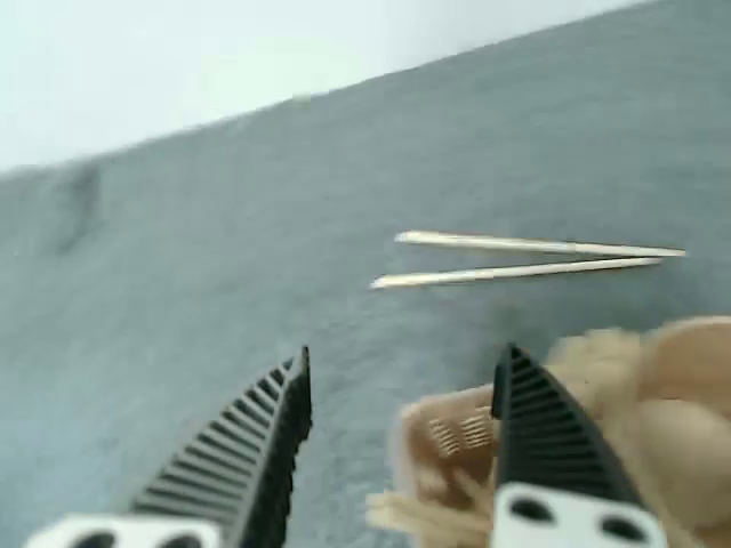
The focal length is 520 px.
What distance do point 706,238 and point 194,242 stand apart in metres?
0.35

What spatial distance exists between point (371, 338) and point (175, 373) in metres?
0.13

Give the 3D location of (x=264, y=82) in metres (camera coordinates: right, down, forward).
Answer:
(-0.085, -0.175, 0.493)

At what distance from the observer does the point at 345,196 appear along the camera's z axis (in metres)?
0.40

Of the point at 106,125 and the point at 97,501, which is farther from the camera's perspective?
the point at 106,125

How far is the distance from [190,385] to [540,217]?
26.5cm

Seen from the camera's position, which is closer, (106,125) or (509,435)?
(509,435)

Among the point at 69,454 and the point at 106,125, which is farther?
the point at 106,125

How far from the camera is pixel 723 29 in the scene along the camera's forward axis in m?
0.40

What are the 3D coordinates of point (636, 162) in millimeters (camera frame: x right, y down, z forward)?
(198, -74, 366)

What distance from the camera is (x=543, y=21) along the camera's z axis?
43.8cm

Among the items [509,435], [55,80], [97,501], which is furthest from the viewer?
[55,80]

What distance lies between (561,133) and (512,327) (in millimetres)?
153

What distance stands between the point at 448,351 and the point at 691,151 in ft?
0.72

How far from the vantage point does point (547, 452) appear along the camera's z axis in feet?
0.28

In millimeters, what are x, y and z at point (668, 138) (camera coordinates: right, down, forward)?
(222, -91, 369)

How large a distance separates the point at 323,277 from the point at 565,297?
0.16 metres

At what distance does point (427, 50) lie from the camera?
18.29 inches

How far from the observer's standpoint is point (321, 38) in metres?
0.47

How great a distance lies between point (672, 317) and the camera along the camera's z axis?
0.33 metres

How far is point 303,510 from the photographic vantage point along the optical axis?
0.992 feet

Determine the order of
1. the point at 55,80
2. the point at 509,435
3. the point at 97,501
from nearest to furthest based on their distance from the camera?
the point at 509,435, the point at 97,501, the point at 55,80

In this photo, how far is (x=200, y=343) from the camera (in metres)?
0.36
